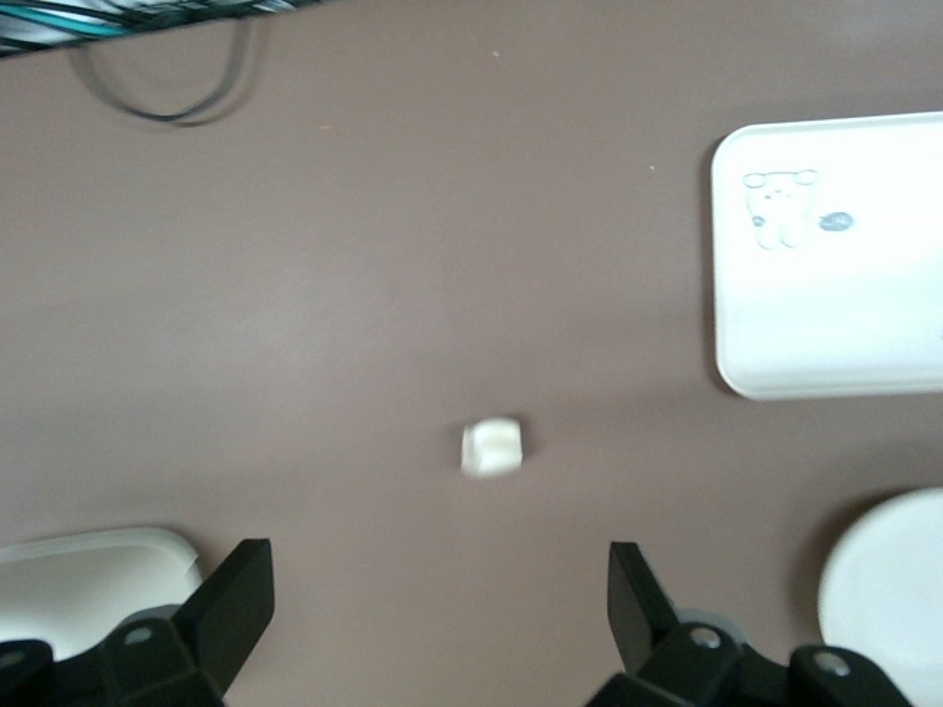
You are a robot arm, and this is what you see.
Which way, and how far, should the hand shift sideways to be centered on the small pale bun? Give it in centimeters.
Right 2.4 centimeters
How far ahead along the tool axis is the small pale bun from the TCP? Give it in centimeters.
Approx. 31.3 centimeters
